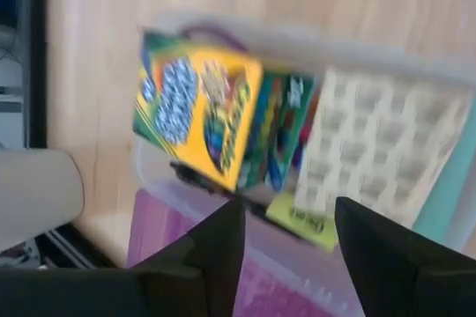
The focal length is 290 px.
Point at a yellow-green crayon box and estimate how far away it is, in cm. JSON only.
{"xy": [199, 79], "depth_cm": 16.5}
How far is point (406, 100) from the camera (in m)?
0.13
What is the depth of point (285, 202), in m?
0.17
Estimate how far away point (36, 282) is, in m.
0.04
